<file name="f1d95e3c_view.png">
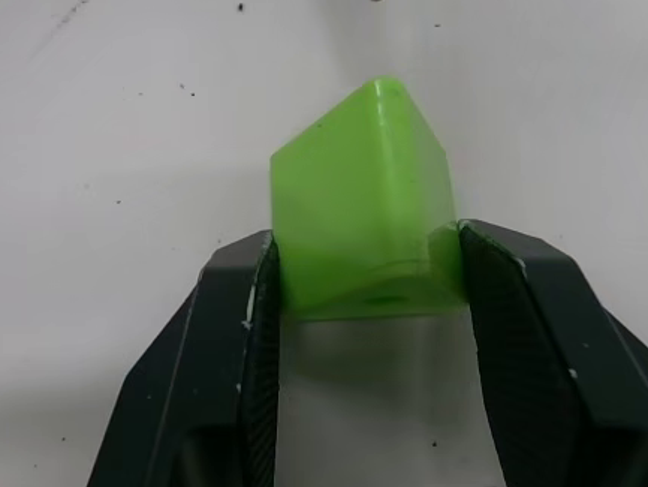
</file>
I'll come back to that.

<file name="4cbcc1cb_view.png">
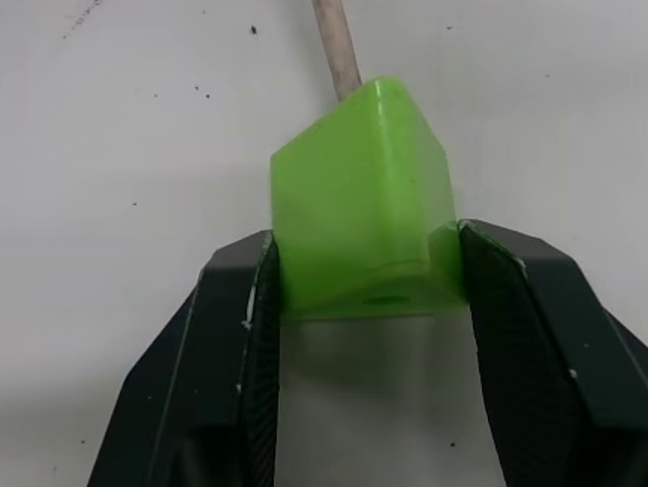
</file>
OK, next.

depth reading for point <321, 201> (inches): 3
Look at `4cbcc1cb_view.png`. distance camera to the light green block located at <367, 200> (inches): 3
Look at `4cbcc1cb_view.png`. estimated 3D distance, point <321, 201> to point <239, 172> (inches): 1
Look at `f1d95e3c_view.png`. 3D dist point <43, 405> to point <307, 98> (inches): 3
